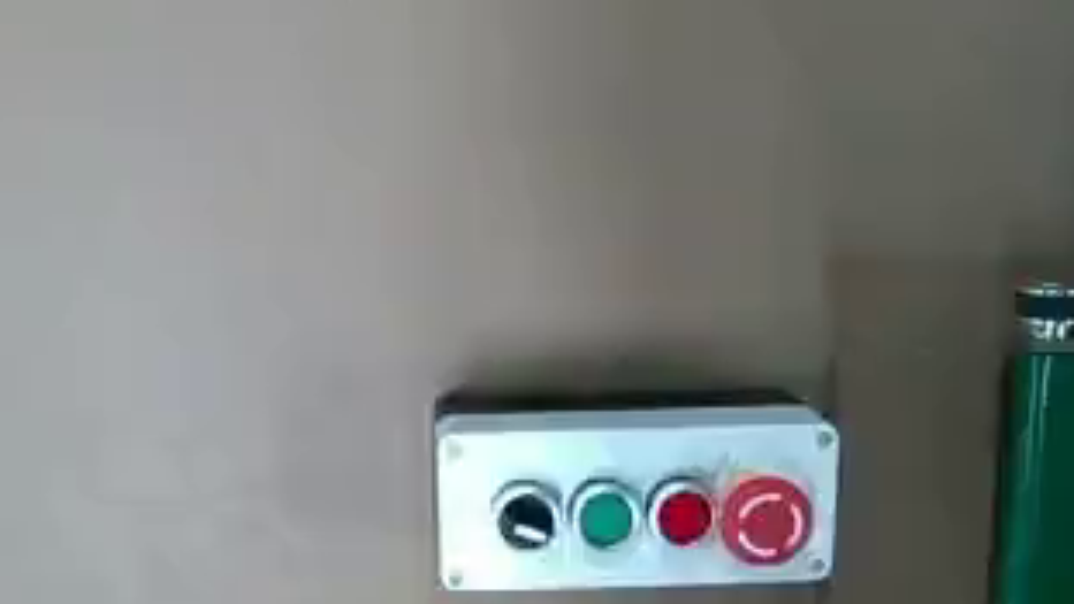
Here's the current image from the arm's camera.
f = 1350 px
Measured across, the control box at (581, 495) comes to 75 mm.
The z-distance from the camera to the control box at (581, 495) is 567 mm.
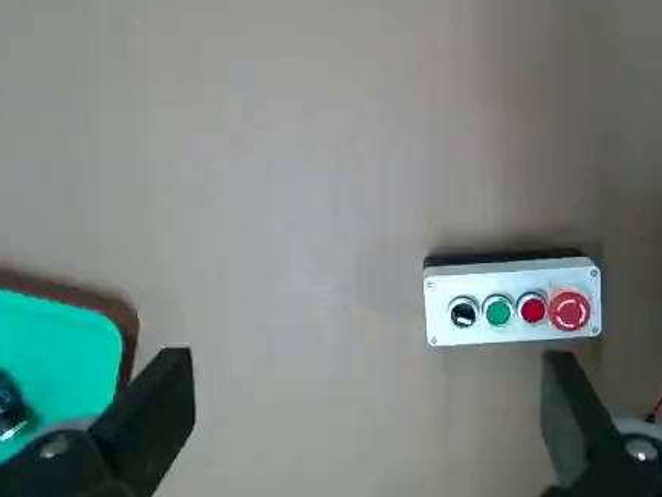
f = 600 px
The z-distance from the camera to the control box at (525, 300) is 562 mm.
